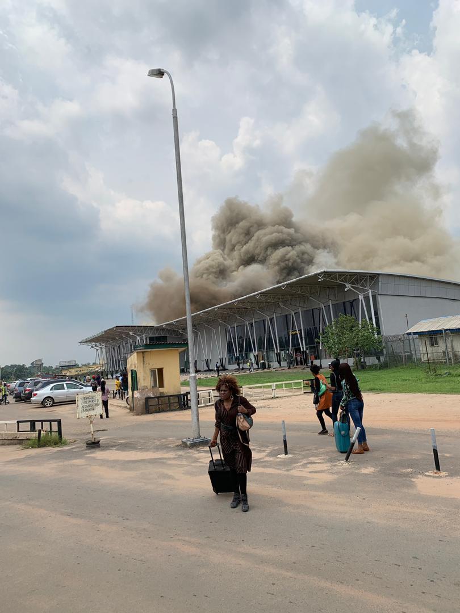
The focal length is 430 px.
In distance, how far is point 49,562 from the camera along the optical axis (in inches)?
146

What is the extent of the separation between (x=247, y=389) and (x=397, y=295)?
19.5 metres

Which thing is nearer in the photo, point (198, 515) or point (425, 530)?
point (425, 530)

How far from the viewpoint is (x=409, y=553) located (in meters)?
3.38

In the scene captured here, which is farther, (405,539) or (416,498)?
(416,498)

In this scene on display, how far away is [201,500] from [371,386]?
1437cm

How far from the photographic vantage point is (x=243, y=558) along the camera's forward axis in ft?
11.5

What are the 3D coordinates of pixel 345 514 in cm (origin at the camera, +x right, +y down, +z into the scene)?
(114, 207, 430)

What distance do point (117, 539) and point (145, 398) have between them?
491 inches

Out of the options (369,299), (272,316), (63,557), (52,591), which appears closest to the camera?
(52,591)

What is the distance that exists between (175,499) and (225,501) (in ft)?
2.13

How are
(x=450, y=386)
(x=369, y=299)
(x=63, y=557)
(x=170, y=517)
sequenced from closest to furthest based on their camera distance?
(x=63, y=557), (x=170, y=517), (x=450, y=386), (x=369, y=299)

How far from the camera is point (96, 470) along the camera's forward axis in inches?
285

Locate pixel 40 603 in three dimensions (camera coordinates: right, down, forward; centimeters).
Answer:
(-134, 210, 304)

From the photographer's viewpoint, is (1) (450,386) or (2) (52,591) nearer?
(2) (52,591)

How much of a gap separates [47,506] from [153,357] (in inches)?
452

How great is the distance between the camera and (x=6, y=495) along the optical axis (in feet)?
19.8

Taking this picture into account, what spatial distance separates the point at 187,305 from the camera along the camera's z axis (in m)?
9.53

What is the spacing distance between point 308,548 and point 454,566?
109cm

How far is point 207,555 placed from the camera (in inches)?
142

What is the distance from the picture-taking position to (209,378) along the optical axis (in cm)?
4184

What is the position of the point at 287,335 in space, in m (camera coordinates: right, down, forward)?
(6.26, 3.21, 47.34)

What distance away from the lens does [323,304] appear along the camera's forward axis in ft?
136
